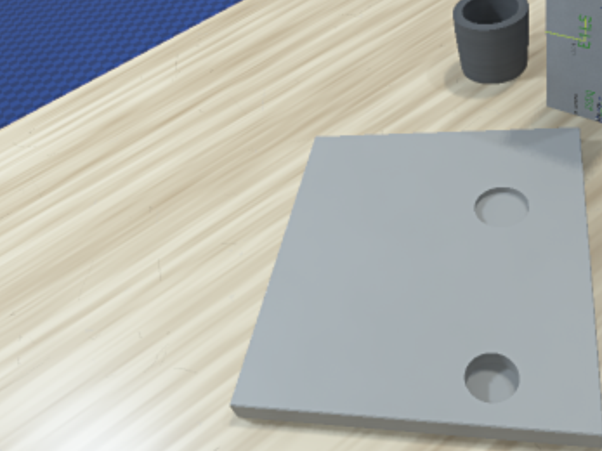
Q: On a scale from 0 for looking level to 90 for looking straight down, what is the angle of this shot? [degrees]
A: 46
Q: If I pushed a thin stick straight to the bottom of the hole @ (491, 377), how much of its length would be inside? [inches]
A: 0.3
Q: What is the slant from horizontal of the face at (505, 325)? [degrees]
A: 0
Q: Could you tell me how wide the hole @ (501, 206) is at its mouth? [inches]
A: 0.9
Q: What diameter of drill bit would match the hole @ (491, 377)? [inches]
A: 0.8
